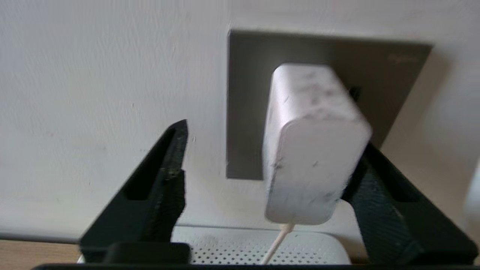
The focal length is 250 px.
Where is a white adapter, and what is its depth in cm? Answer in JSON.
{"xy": [317, 134], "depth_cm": 7.8}
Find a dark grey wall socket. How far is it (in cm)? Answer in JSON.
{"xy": [377, 66], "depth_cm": 10.9}
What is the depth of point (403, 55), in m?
0.106
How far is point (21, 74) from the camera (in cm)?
13.7
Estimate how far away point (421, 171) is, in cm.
16.5
